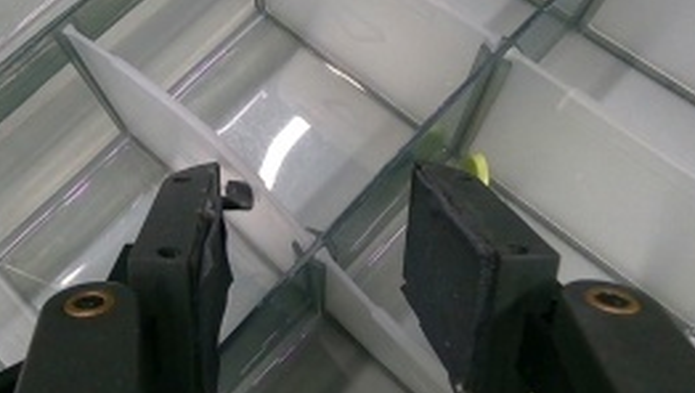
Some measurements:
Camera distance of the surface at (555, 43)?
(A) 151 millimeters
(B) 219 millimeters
A
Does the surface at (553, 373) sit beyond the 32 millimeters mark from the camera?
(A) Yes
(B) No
A
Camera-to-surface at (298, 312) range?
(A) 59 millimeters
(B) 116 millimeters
B
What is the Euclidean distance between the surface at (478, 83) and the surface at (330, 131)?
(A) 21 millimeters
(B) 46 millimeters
B
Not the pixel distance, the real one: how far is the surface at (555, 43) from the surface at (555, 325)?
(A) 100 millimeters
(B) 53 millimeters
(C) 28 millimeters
A
